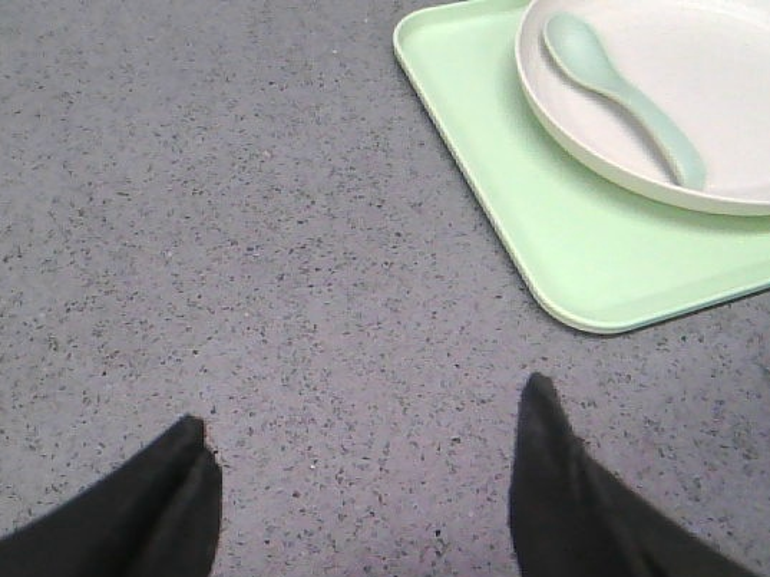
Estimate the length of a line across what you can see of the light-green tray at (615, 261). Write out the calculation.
True size ≈ 23.4 cm
Opposite edges: (403, 67), (744, 295)
Size in pixels = √((744 - 403)² + (295 - 67)²) = 410 px
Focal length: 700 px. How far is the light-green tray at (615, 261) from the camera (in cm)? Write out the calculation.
Depth = focal length · true size / size in pixels = 700 · 23.4 / 410 = 40.0 cm
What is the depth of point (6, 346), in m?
0.327
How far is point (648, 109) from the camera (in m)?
0.400
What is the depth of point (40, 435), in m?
0.303
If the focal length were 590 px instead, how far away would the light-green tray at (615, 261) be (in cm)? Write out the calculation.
Depth = focal length · true size / size in pixels = 590 · 23.4 / 410 = 33.7 cm
